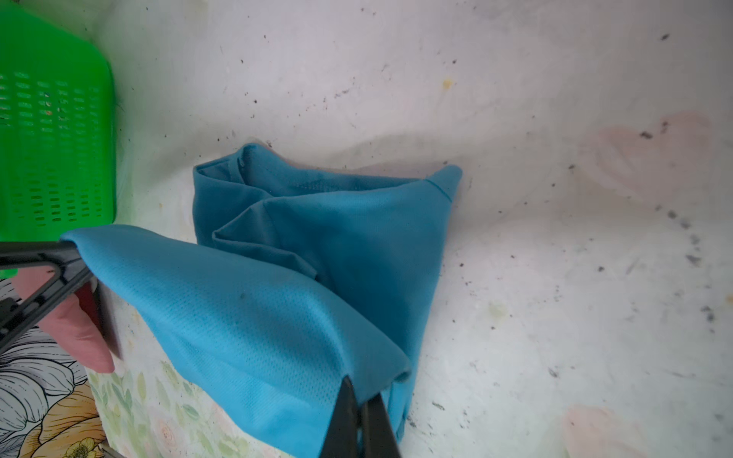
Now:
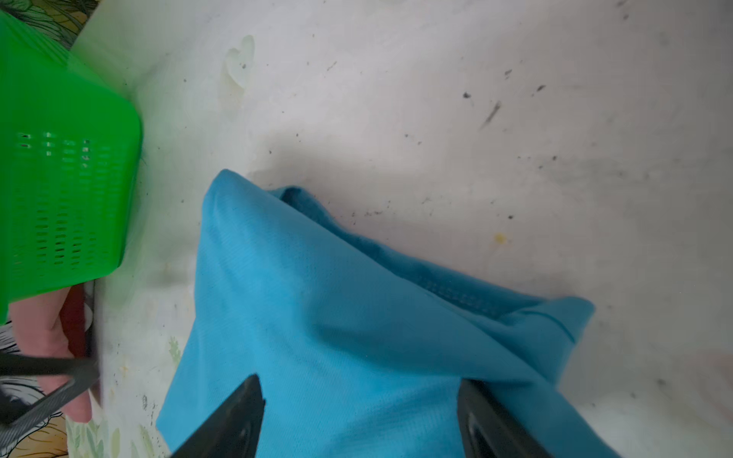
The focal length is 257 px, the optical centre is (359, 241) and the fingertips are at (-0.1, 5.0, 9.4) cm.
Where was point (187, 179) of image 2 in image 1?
[166, 113]
